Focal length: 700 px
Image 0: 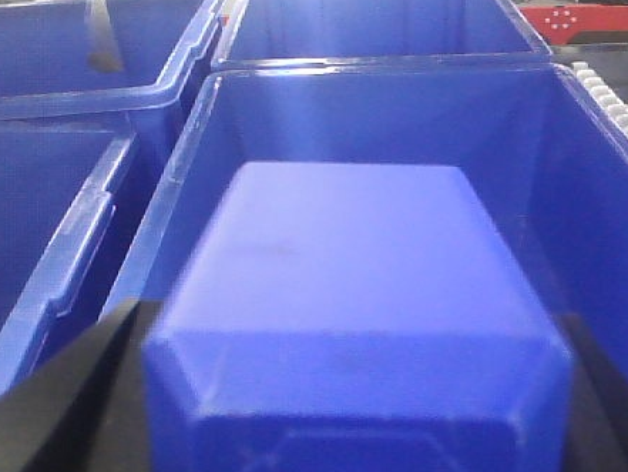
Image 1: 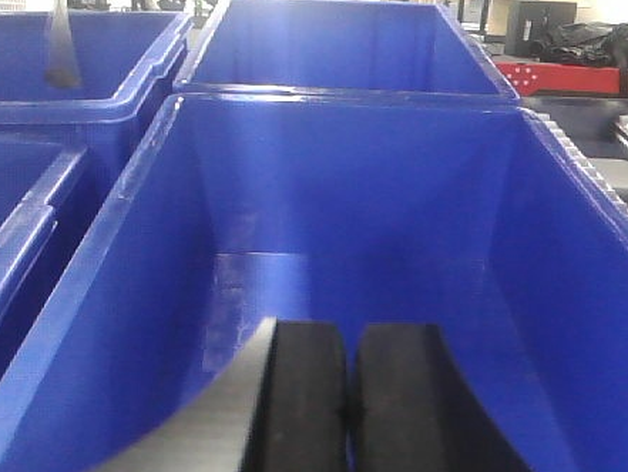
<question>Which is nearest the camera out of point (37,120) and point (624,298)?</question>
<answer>point (624,298)</answer>
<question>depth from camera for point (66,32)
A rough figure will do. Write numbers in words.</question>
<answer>seven hundred eighty-five millimetres</answer>
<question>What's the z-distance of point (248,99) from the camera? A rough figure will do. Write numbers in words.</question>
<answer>six hundred forty-eight millimetres</answer>
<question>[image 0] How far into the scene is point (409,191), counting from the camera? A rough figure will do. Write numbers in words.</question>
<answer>one hundred ten millimetres</answer>
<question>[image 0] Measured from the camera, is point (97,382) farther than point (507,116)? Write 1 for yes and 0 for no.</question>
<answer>0</answer>
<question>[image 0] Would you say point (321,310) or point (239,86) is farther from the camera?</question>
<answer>point (239,86)</answer>
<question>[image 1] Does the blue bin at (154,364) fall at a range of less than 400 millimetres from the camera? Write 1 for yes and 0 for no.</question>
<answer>0</answer>
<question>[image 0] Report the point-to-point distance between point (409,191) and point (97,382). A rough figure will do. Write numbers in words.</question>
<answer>fifty-three millimetres</answer>
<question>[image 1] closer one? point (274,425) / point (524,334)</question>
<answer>point (274,425)</answer>
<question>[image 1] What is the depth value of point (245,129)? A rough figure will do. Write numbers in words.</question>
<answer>six hundred fifty-four millimetres</answer>
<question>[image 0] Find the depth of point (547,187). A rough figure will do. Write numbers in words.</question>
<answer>six hundred sixty-eight millimetres</answer>
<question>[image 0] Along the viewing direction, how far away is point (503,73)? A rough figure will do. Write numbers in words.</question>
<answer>six hundred sixty-five millimetres</answer>
